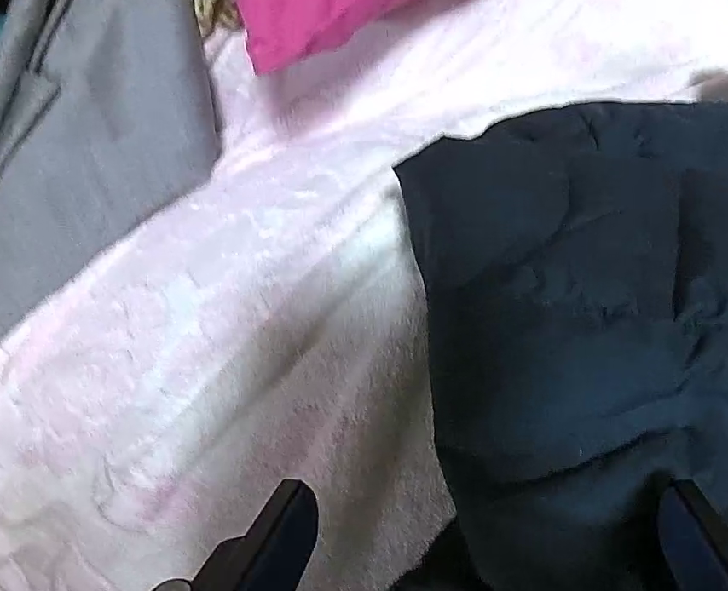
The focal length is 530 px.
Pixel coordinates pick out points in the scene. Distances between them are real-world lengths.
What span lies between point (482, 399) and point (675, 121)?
6.97 inches

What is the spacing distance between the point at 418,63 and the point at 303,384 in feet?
0.83

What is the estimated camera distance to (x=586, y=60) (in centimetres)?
31.0

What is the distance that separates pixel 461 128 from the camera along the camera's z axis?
30.5 centimetres

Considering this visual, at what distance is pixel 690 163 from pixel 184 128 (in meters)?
0.33

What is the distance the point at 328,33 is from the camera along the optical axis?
10.19 inches

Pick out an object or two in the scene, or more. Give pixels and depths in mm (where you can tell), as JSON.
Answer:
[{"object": "dark navy padded jacket", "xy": [698, 318]}, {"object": "grey garment", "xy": [76, 123], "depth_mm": 348}, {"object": "pale pink blanket", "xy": [187, 344], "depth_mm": 254}]

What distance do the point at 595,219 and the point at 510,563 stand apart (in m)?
0.11

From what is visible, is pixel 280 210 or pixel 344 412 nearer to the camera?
pixel 344 412

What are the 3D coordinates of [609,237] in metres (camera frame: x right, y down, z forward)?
(0.077, -0.020, 0.154)

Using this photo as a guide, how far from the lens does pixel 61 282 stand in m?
0.34

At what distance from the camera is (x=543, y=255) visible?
156mm

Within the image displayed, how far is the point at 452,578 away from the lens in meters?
0.12

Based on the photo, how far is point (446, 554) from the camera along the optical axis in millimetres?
133

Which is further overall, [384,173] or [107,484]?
[384,173]

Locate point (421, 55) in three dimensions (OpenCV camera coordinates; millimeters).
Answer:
(33, -172, 346)

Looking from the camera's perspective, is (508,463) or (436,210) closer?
(508,463)

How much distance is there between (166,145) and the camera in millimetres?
356
